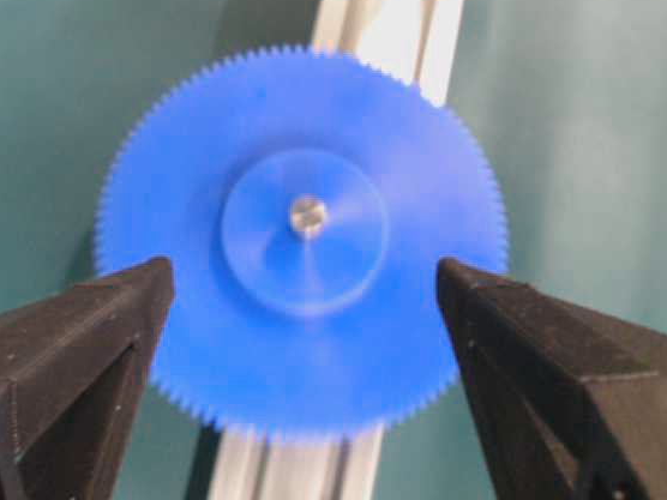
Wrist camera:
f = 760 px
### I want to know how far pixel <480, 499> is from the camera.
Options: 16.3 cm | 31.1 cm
31.1 cm

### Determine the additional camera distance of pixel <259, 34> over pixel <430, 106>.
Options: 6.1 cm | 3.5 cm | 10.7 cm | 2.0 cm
6.1 cm

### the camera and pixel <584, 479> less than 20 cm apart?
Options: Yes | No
Yes

